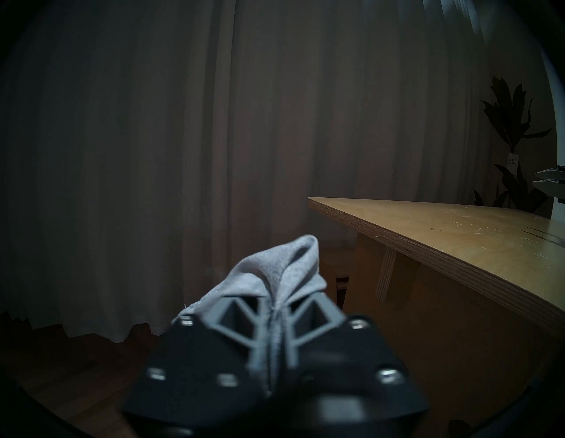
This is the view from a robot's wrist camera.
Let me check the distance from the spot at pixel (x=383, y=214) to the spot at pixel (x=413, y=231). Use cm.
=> about 8 centimeters
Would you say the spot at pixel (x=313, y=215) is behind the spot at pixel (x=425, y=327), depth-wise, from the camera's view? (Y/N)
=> Y
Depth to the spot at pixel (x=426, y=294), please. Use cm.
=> about 25 centimeters
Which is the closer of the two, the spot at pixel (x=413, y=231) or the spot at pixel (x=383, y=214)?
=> the spot at pixel (x=413, y=231)
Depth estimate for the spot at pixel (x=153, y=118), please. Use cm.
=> about 75 centimeters
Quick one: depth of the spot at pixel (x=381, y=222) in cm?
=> about 25 centimeters
